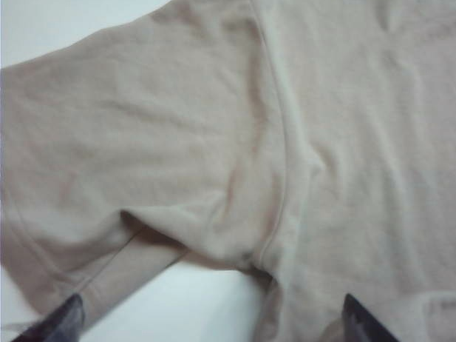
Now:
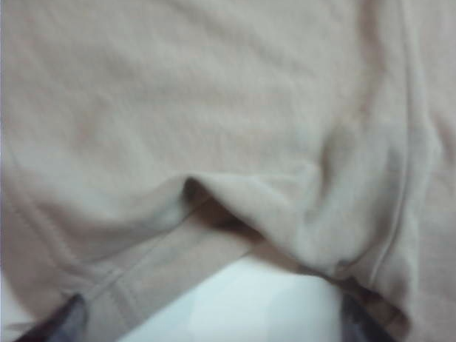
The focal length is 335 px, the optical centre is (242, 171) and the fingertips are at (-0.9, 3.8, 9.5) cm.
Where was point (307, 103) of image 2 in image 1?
[215, 151]
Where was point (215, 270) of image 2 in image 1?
[155, 272]
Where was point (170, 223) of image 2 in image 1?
[116, 241]
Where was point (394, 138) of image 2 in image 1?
[276, 165]
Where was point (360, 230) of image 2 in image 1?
[257, 231]
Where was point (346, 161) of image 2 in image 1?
[241, 186]
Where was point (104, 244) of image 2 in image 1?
[74, 258]
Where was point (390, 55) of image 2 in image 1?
[270, 110]
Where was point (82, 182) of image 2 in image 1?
[62, 225]
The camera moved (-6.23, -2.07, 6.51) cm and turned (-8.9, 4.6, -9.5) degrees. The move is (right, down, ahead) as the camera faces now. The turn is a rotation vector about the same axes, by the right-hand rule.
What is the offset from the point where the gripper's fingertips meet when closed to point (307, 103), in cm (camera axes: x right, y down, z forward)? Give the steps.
Same point in image 1: (215, 151)
Lens distortion: small
Corrected for the turn = (215, 151) rotated by (8.9, -4.6, 9.5) degrees = (195, 91)
Parallax in x = 195 - 307 = -112 px
Pixels from centre = 195 - 242 = -47 px
Depth = (focal length · move right - pixels from centre · move ahead) / parallax = (335 · (-6.23) - (-47) · 6.51) / (-112) = (-2087.05 - (-305.97)) / (-112) = -1781.08 / (-112) = 15.9 cm
Right of the camera = (x - centre x) · depth / focal length = (307 - 242) · 15.9 / 335 = 3.1 cm
Down from the camera = (y - centre y) · depth / focal length = (103 - 171) · 15.9 / 335 = -3.2 cm
From the fingertips = (right, down, depth) - fingertips = (3.1, -3.2, 15.9) - (-0.9, 3.8, 9.5) = (4.0, -7.0, 6.4) cm
Is that point where the fingertips would close? no
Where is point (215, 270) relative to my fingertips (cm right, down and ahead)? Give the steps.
Same point in image 1: (155, 272)
Lens distortion: small
Corrected for the turn = (155, 272) rotated by (8.9, -4.6, 9.5) degrees = (118, 202)
Parallax in x = 118 - 215 = -97 px
Pixels from centre = 118 - 242 = -124 px
Depth = (focal length · move right - pixels from centre · move ahead) / parallax = (335 · (-6.23) - (-124) · 6.51) / (-97) = (-2087.05 - (-807.24)) / (-97) = -1279.81 / (-97) = 13.2 cm
Right of the camera = (x - centre x) · depth / focal length = (215 - 242) · 13.2 / 335 = -1.1 cm
Down from the camera = (y - centre y) · depth / focal length = (270 - 171) · 13.2 / 335 = 3.9 cm
From the fingertips = (right, down, depth) - fingertips = (-1.1, 3.9, 13.2) - (-0.9, 3.8, 9.5) = (-0.2, 0.1, 3.7) cm
Is that point where the fingertips would close? no
